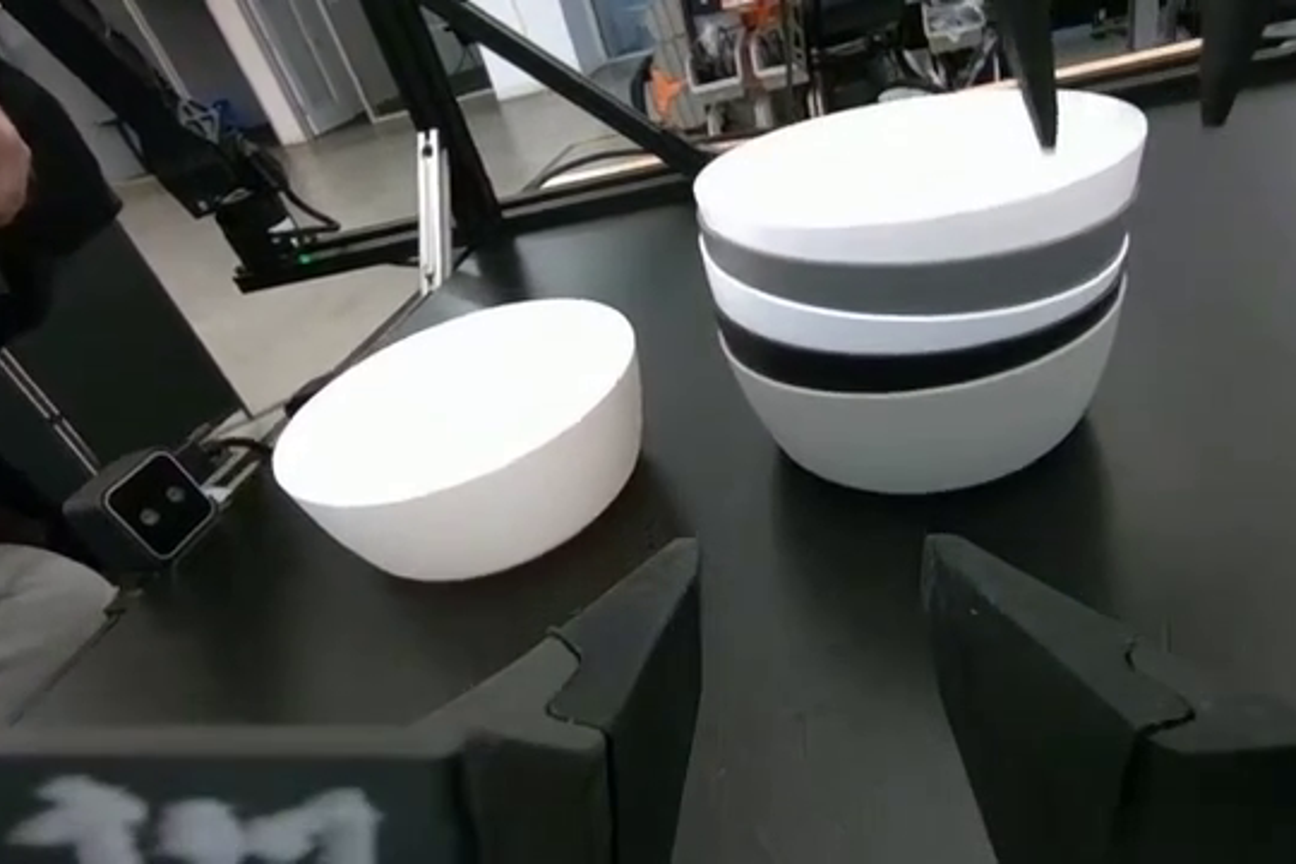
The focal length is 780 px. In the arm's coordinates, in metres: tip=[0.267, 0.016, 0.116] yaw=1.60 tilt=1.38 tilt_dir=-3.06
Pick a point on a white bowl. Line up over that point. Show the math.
White bowl: pixel (486, 488)
Spot straight below the gripper: below the picture
Offset right in the picture ≈ -0.119 m
Offset up in the picture ≈ 0.141 m
Picture right, in the arm's axes = (cos(yaw), sin(yaw)) = (cos(1.60), sin(1.60)) = (-0.029, 1.000)
Picture up, in the arm's axes = (-sin(yaw), cos(yaw)) = (-1.000, -0.029)
Move = offset right × picture right + offset up × picture up = -0.119 × (-0.029, 1.000) + 0.141 × (-1.000, -0.029) = (-0.138, -0.123) m
Goal = tip + move = (0.267, 0.016) + (-0.138, -0.123) = (0.129, -0.107) m
Length of the move = √((-0.138)² + (-0.123)²) = 0.185 m
Lined up before moving (within 0.02 m)? 0.185 ≥ 0.02, so no
